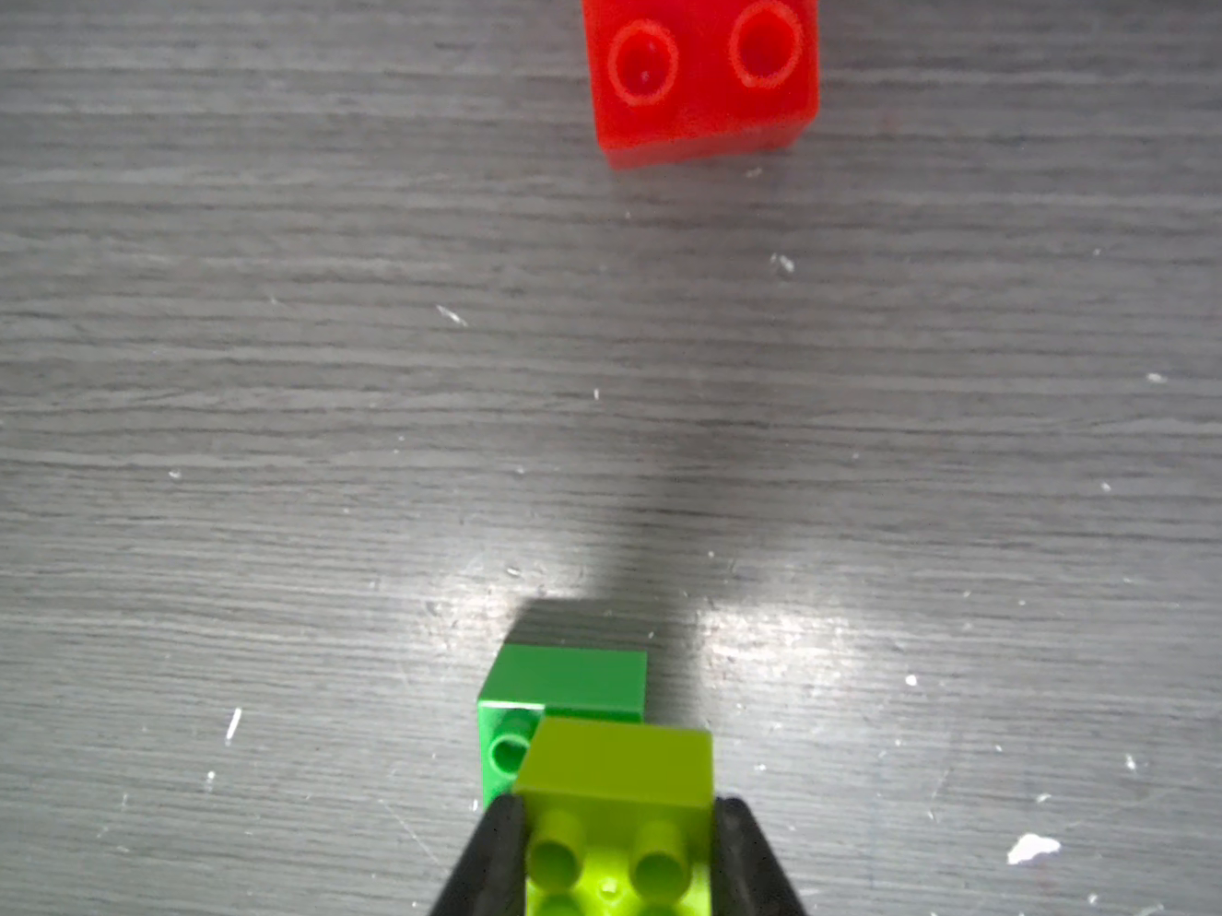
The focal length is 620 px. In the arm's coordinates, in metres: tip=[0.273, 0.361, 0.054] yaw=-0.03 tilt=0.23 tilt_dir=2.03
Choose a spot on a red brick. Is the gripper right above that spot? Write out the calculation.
Red brick: pixel (701, 42)
Where the gripper would land: (641, 827)
Offset right in the picture ≈ 0.006 m
Offset up in the picture ≈ 0.104 m
Picture right, in the arm's axes = (cos(yaw), sin(yaw)) = (cos(-0.03), sin(-0.03)) = (1.000, -0.030)
Picture up, in the arm's axes = (-sin(yaw), cos(yaw)) = (0.030, 1.000)
Move = offset right × picture right + offset up × picture up = 0.006 × (1.000, -0.030) + 0.104 × (0.030, 1.000) = (0.009, 0.104) m
Goal = tip + move = (0.273, 0.361) + (0.009, 0.104) = (0.282, 0.465) m
Distance to move = √(0.009² + 0.104²) = 0.104 m
Lined up (within 0.02 m)? 0.104 ≥ 0.02, so no
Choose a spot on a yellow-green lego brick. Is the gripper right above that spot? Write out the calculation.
Yellow-green lego brick: pixel (614, 872)
Where the gripper would land: (641, 827)
Offset right in the picture ≈ -0.003 m
Offset up in the picture ≈ -0.002 m
Picture right, in the arm's axes = (cos(yaw), sin(yaw)) = (cos(-0.03), sin(-0.03)) = (1.000, -0.030)
Picture up, in the arm's axes = (-sin(yaw), cos(yaw)) = (0.030, 1.000)
Move = offset right × picture right + offset up × picture up = -0.003 × (1.000, -0.030) + (-0.002) × (0.030, 1.000) = (-0.003, -0.002) m
Goal = tip + move = (0.273, 0.361) + (-0.003, -0.002) = (0.270, 0.359) m
Distance to move = √((-0.003)² + (-0.002)²) = 0.004 m
Lined up (within 0.02 m)? 0.004 < 0.02, so yes
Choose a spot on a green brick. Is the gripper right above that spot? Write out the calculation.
Green brick: pixel (549, 692)
Where the gripper would land: (641, 827)
Offset right in the picture ≈ -0.020 m
Offset up in the picture ≈ 0.004 m
Picture right, in the arm's axes = (cos(yaw), sin(yaw)) = (cos(-0.03), sin(-0.03)) = (1.000, -0.030)
Picture up, in the arm's axes = (-sin(yaw), cos(yaw)) = (0.030, 1.000)
Move = offset right × picture right + offset up × picture up = -0.020 × (1.000, -0.030) + 0.004 × (0.030, 1.000) = (-0.020, 0.005) m
Goal = tip + move = (0.273, 0.361) + (-0.020, 0.005) = (0.253, 0.366) m
Distance to move = √((-0.020)² + 0.005²) = 0.021 m
Lined up (within 0.02 m)? 0.021 ≥ 0.02, so no
